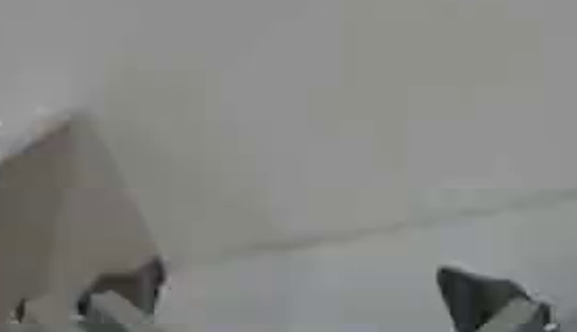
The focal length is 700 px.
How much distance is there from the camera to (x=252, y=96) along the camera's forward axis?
710 millimetres

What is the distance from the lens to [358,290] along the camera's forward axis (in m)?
0.633

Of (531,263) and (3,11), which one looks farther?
(3,11)

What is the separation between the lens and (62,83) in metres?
0.733

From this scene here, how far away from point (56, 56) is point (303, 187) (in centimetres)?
29.6

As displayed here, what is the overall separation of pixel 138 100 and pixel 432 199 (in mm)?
321

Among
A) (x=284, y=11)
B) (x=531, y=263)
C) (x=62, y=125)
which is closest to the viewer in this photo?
(x=531, y=263)

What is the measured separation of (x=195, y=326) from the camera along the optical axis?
2.126ft

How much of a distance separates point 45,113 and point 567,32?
51.8cm

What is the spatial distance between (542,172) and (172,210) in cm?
38.6

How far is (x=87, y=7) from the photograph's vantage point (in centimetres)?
70.0

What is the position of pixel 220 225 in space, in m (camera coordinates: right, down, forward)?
(-0.074, 0.063, 0.766)

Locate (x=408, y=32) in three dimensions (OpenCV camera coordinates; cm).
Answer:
(11.6, -12.9, 66.6)

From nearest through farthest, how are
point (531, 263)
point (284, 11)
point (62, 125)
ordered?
point (531, 263) < point (284, 11) < point (62, 125)

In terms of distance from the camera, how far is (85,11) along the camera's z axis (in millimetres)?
702

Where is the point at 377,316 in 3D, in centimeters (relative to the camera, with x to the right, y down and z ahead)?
(7.3, 12.2, 59.0)

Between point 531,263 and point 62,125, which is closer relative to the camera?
point 531,263

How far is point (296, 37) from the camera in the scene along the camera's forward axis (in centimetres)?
68.2

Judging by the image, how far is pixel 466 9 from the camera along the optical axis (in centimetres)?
65.2

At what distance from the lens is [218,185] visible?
75.0 cm

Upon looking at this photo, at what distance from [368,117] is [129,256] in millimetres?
315

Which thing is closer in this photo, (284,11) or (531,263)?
(531,263)

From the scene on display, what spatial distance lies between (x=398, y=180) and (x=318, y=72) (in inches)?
5.42
